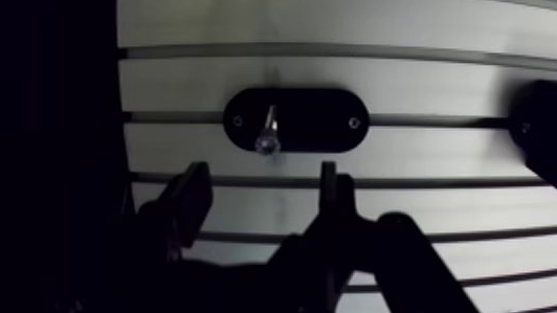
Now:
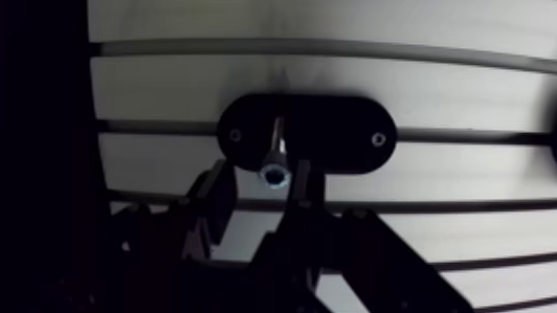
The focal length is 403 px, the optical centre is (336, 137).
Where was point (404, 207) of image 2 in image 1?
[378, 184]
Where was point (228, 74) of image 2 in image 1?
[232, 73]
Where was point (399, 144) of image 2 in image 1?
[371, 129]
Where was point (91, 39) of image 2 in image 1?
[119, 45]
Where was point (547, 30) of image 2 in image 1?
[498, 29]
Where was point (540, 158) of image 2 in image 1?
[500, 140]
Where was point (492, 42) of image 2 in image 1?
[450, 41]
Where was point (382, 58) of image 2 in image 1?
[357, 57]
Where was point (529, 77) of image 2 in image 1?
[485, 70]
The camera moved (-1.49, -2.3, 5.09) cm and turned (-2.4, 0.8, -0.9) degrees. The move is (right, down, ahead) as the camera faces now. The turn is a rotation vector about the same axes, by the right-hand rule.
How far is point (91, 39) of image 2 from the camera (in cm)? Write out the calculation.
In image 1: (119, 45)
Lens distortion: too large to triangulate
Depth ≈ 21.3 cm
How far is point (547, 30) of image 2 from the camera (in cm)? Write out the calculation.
In image 1: (498, 29)
Lens distortion: too large to triangulate
Depth ≈ 22.7 cm
